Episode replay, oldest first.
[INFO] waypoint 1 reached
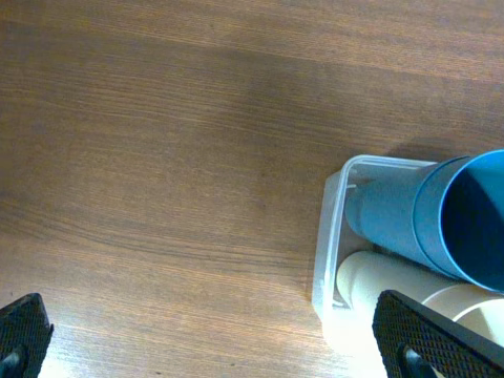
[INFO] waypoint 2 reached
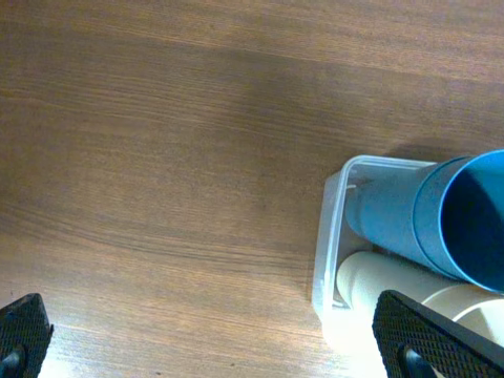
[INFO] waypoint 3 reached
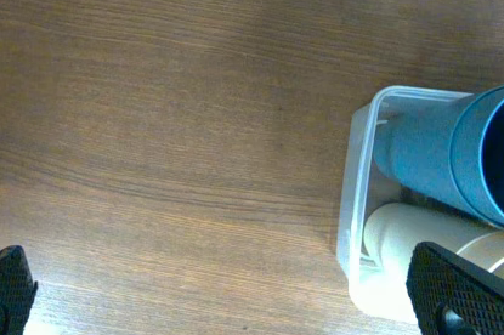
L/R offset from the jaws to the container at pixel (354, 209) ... 11.2 cm to the right.
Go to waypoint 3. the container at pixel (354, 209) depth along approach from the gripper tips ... 20.0 cm.
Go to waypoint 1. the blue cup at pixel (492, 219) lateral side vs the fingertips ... Right.
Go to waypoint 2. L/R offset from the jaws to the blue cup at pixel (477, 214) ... 20.5 cm to the right.
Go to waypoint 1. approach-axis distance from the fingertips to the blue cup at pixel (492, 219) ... 14.2 cm.
